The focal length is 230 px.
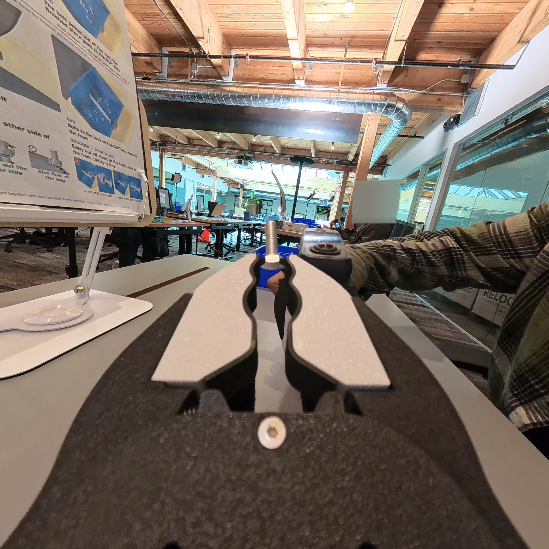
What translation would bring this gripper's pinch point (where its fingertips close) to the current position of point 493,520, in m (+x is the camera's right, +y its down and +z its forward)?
(0.041, 0.055, -0.102)

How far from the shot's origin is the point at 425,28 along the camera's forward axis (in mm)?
2723

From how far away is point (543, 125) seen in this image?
266.7 centimetres

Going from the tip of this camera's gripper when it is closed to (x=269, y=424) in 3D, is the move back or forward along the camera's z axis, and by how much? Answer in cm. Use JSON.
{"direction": "back", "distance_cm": 9.2}

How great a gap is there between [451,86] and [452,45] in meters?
0.47

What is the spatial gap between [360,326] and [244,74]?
5050 millimetres

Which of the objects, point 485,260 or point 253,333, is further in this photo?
point 485,260

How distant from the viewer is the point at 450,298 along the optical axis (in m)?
3.42

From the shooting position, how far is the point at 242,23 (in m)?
3.08

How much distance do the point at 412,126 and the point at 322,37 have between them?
8.177 feet

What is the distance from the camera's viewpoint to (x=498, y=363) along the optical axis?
0.39m

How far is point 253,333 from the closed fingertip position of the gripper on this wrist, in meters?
0.07

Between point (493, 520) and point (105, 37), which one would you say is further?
point (105, 37)

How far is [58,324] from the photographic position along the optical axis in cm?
30.8

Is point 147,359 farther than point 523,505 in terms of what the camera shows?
No

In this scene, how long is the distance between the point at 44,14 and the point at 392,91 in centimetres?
412.5

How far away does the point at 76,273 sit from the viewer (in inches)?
41.79

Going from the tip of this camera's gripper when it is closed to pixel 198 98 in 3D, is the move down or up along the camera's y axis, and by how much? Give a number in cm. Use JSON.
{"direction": "up", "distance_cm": 286.4}

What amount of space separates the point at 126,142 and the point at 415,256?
0.53 m

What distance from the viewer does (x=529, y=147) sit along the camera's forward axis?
9.069ft

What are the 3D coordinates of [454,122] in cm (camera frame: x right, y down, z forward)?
(264.1, -223.0, 337.4)

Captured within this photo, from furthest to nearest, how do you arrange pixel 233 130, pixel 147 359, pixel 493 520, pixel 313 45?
pixel 233 130
pixel 313 45
pixel 147 359
pixel 493 520

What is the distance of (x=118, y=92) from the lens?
1.170 ft

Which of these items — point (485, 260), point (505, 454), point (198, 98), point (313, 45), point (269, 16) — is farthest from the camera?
point (198, 98)

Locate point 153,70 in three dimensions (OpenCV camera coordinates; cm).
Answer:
(-202.2, -341.5, 385.6)

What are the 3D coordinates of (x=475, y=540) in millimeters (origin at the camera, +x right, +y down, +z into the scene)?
(33, 43, 37)

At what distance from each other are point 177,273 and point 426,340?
615 mm
